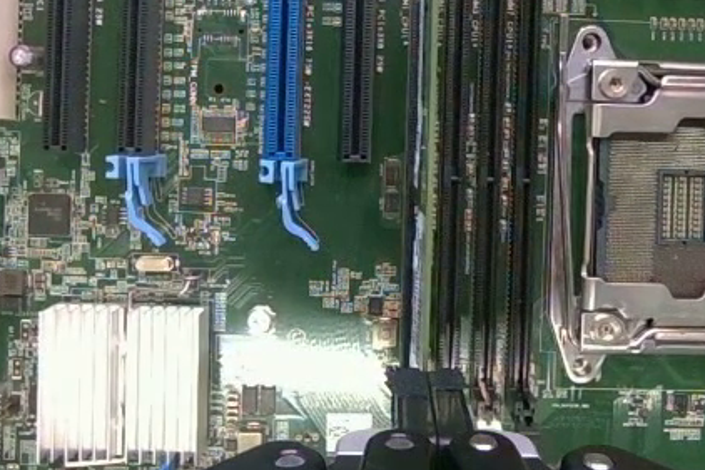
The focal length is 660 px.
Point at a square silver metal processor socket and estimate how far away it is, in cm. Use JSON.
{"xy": [684, 238], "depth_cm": 19.1}
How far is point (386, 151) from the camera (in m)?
0.192
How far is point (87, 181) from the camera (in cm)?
19.0
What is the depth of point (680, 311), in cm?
18.9
